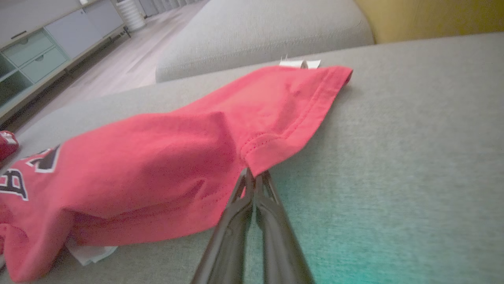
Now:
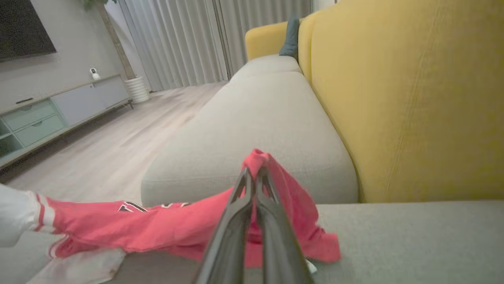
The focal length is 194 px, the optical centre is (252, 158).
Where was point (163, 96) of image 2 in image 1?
[160, 20]
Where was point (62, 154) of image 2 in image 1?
[72, 88]
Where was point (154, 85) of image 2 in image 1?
[148, 8]
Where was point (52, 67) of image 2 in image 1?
out of view
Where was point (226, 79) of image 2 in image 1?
out of view
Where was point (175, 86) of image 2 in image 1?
[171, 6]
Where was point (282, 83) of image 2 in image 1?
out of view
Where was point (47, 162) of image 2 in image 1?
[60, 97]
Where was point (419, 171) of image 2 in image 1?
[443, 10]
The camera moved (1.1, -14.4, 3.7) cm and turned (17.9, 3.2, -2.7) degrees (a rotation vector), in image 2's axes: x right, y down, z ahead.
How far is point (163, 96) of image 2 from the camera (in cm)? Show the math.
Same point in image 1: (160, 20)
Lens distortion: small
Corrected for the turn = (160, 20) rotated by (-17.9, -3.2, 2.7) degrees = (166, 91)
Shift in y = 91 - 96 = -5 px, too small to triangulate
Depth ≈ 317.8 cm
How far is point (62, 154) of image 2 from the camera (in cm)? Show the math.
Same point in image 1: (72, 88)
Lens distortion: too large to triangulate
Depth ≈ 176.5 cm
